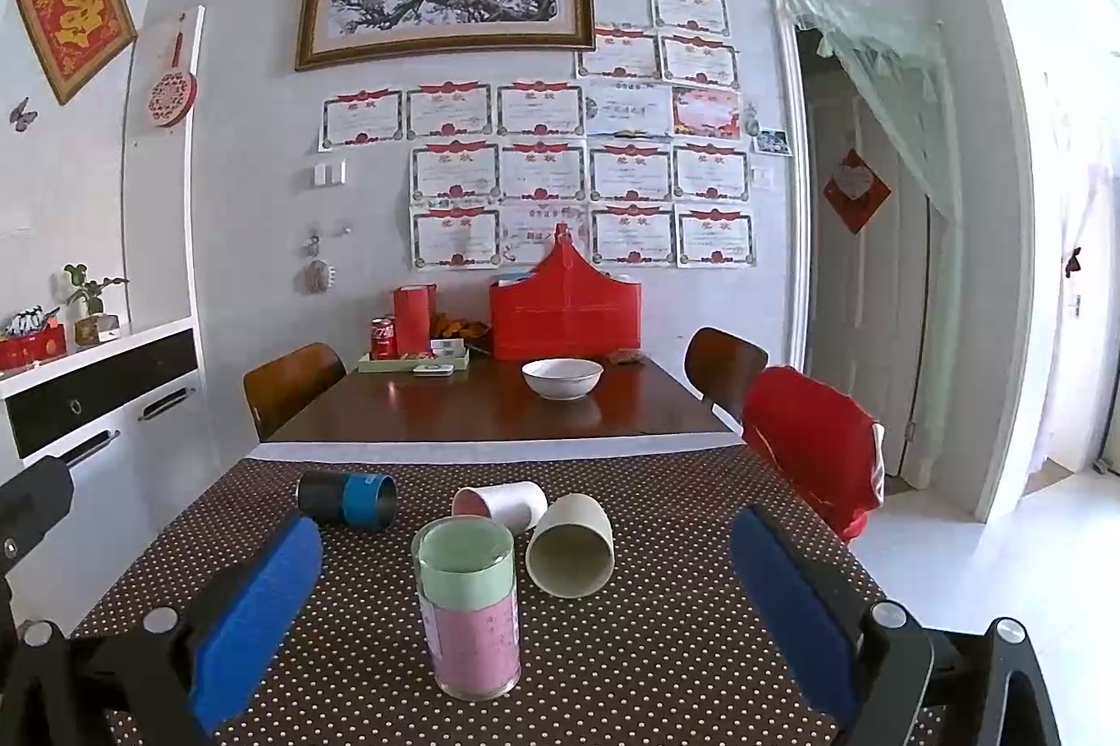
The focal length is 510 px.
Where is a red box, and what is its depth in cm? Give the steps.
Location: (564, 314)
Edge pixels: (489, 295), (641, 290)
Apparent size = √((641 - 489)² + (295 - 290)²) = 152 px
Actual size ≈ 43.0 cm
Distance from the camera = focal length × actual size / apparent size = 510 × 43.0 / 152 = 144.3 cm
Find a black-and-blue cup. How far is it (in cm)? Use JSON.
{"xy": [348, 499], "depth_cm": 55.5}
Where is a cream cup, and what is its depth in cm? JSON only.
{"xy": [572, 546], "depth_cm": 49.6}
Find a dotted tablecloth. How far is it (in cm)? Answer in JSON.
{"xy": [646, 692], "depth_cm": 33.1}
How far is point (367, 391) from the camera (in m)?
1.18
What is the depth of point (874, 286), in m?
2.08
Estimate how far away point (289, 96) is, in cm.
142.2
